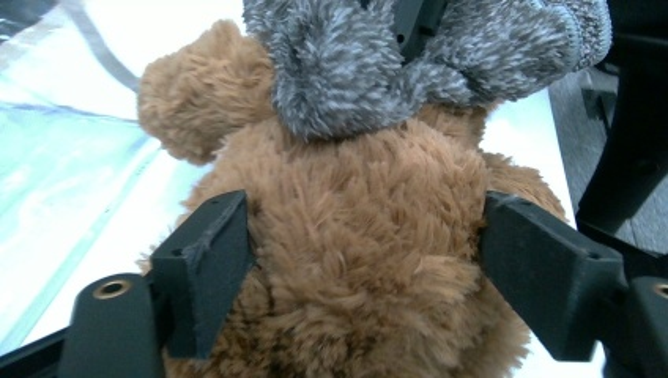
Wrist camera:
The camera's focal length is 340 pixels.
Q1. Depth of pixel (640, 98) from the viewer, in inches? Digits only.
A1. 12.0

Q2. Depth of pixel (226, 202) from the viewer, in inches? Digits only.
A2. 3.4

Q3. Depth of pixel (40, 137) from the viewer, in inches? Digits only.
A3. 10.8

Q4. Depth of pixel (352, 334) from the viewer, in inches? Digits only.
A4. 3.5

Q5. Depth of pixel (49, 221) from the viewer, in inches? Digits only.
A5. 9.0

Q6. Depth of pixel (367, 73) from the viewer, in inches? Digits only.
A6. 4.5

